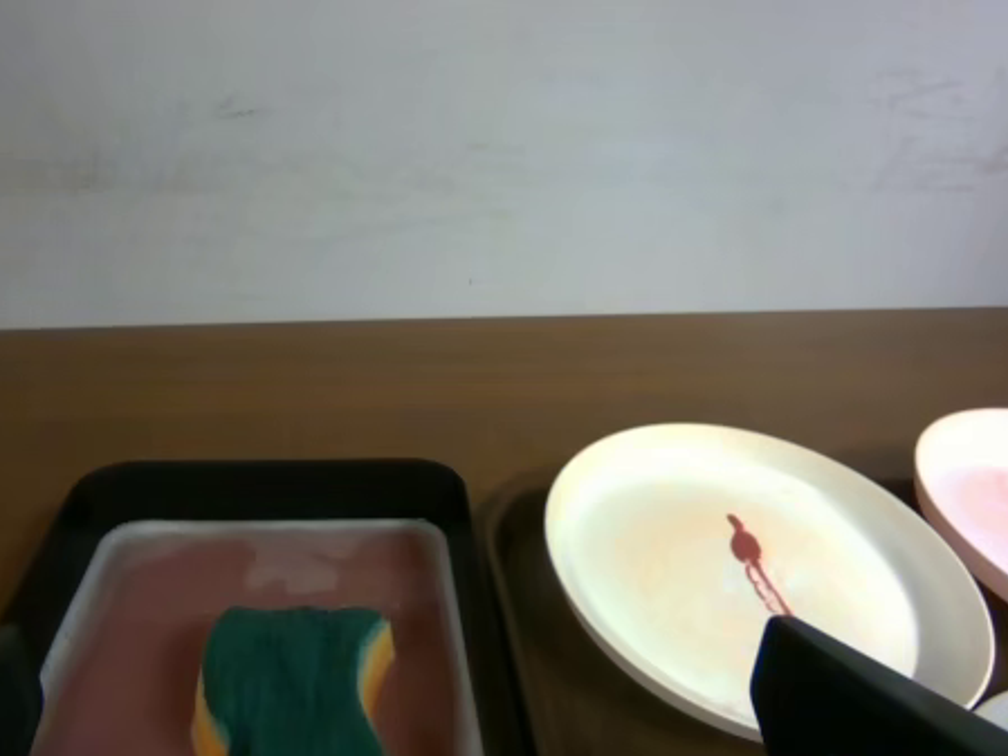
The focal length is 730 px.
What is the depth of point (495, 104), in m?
0.562
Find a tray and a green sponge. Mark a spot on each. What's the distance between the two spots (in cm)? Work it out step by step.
Tray: at (627, 752), depth ≈ 27.3 cm
Green sponge: at (297, 662), depth ≈ 26.7 cm
Difference in the image plane ≈ 12.8 cm
Depth difference = 27.3 - 26.7 = 0.6 cm
Total distance = sqrt(difference in the image plane^2 + depth difference^2) = sqrt(12.8^2 + 0.6^2) = 12.8 cm
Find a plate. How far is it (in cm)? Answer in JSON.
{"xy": [717, 530], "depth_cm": 36.7}
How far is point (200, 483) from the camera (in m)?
0.369
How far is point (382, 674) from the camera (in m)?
0.289
